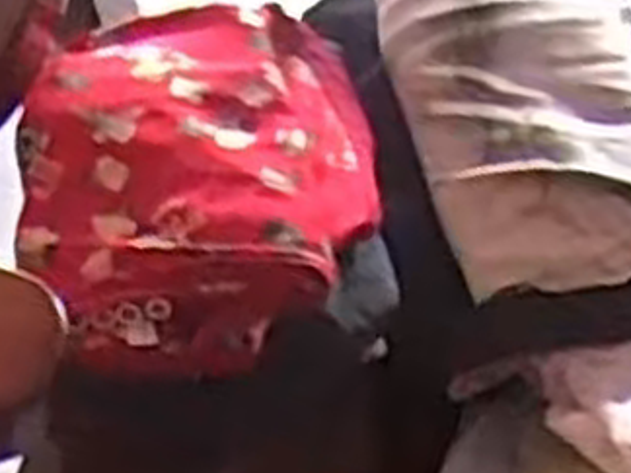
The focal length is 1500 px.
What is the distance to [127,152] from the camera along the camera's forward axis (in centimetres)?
75.0

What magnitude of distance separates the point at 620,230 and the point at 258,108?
19.4 centimetres

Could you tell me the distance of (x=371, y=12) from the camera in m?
0.89

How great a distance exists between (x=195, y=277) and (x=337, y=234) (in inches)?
3.19

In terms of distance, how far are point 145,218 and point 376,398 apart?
0.521 feet

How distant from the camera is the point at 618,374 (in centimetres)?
79.0

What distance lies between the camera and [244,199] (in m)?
0.73

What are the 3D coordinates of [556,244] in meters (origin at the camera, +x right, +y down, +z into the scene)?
(0.120, 0.004, 0.761)

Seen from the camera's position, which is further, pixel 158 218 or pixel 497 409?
pixel 497 409

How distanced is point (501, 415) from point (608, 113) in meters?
0.17

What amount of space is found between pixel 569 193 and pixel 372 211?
10.2 centimetres

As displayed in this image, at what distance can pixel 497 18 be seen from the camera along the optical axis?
836 millimetres

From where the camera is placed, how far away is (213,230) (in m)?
0.71

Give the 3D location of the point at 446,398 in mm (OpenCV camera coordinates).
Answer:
(68, 84, 789)

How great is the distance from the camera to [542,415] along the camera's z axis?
783 millimetres

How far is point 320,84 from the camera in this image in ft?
2.68

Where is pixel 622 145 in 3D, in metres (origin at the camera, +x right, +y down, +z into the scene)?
(0.159, -0.048, 0.789)

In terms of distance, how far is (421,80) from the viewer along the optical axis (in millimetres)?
807

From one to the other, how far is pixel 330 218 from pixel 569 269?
0.13 metres
